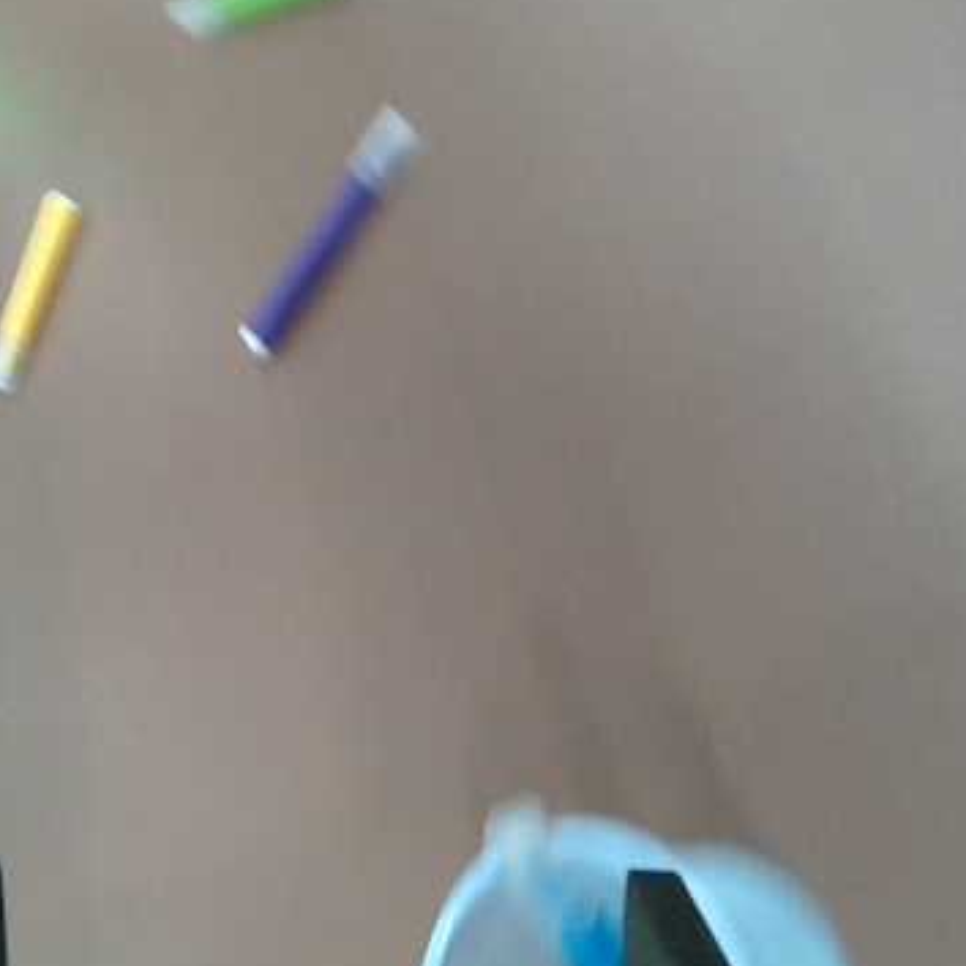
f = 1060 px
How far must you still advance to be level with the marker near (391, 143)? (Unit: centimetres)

36.5 centimetres

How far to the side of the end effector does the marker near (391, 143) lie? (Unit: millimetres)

right 13 millimetres

